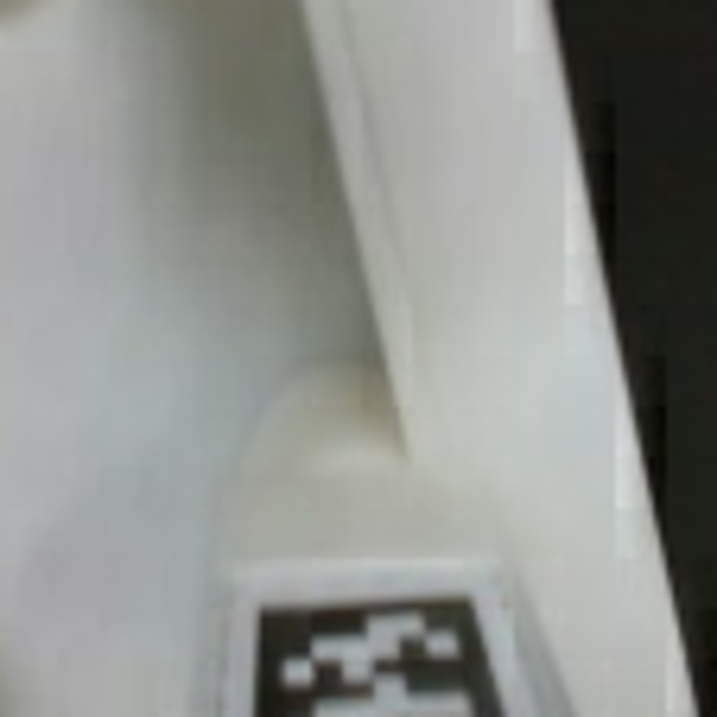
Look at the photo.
Q1. How far into the scene is the spot at pixel (396, 345), counting from the camera?
A1. 4.4 inches.

Q2. From where this photo was taken, how far away is the spot at pixel (85, 491)?
A2. 5.4 inches.

Q3. How far away does the spot at pixel (199, 276) sit from the point where this was shot?
A3. 5.3 inches.

Q4. How far back from the lens is the spot at pixel (92, 161)?
A4. 5.2 inches.

Q5. From this vantage point, how far off is the spot at pixel (612, 15)?
A5. 5.3 inches.

